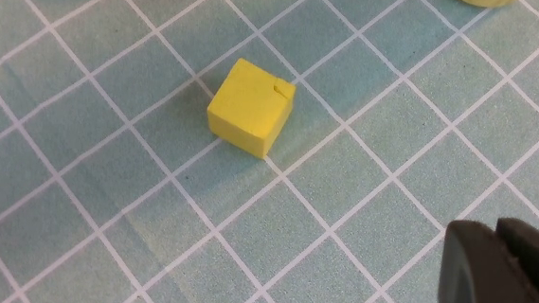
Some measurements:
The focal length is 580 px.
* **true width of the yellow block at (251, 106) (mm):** 42
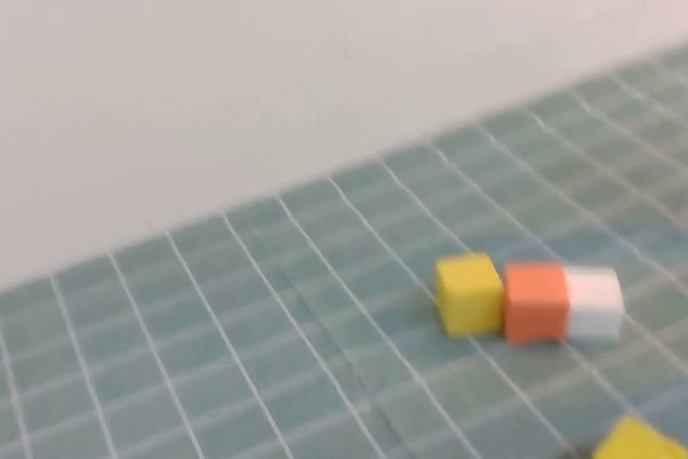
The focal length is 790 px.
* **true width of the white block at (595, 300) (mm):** 33
